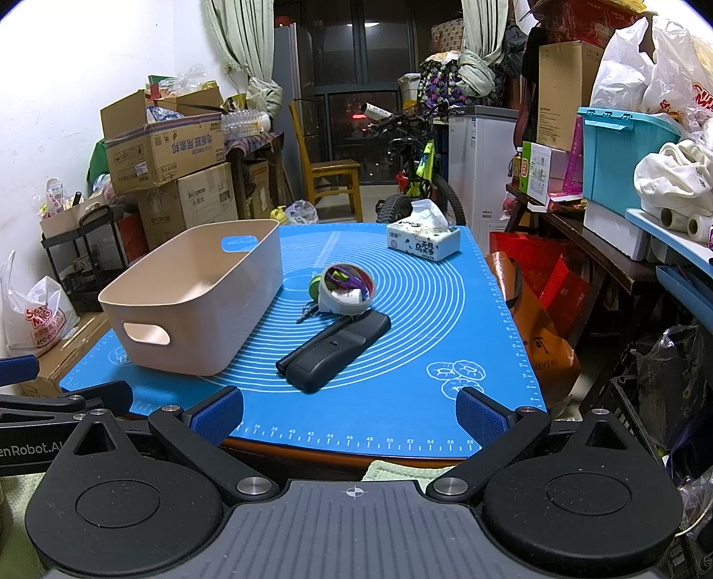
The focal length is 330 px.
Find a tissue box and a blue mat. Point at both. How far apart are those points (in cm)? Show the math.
Tissue box: at (423, 238), depth ≈ 63.2 cm
Blue mat: at (423, 321), depth ≈ 47.0 cm
Gap across the image ≈ 16.2 cm
Depth gap = 63.2 - 47.0 = 16.2 cm
Total distance = √(gap across the image² + depth gap²) = √(16.2² + 16.2²) = 22.9 cm
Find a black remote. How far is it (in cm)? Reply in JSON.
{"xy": [338, 352], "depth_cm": 39.7}
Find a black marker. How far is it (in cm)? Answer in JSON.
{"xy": [317, 338], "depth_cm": 42.7}
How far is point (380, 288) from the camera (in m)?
0.56
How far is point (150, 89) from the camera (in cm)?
131.0
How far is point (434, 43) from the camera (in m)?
2.02
